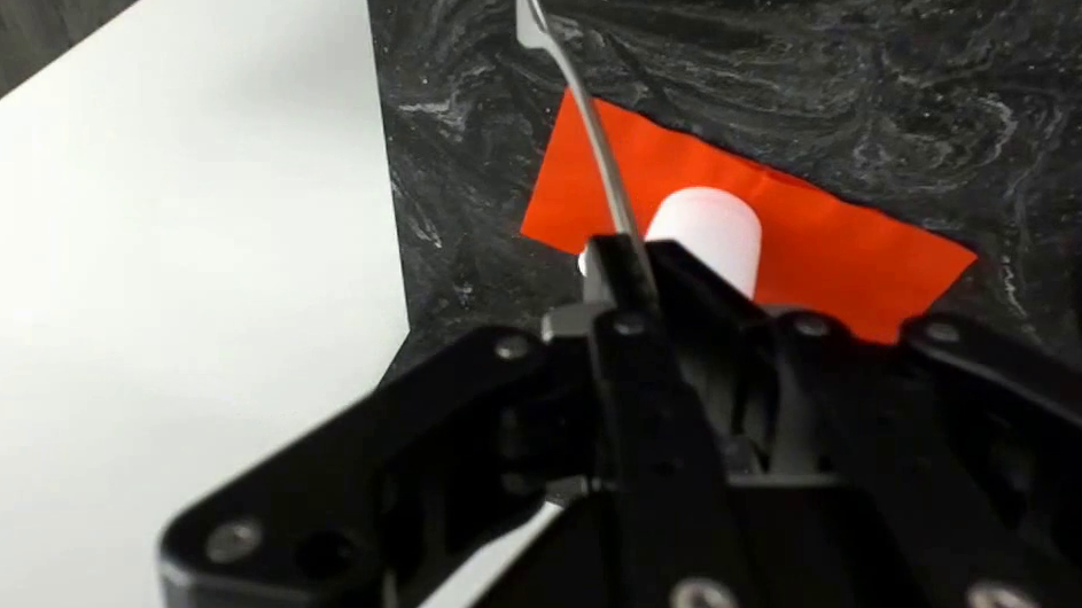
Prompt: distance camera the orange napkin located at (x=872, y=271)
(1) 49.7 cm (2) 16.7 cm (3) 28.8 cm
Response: (1) 49.7 cm

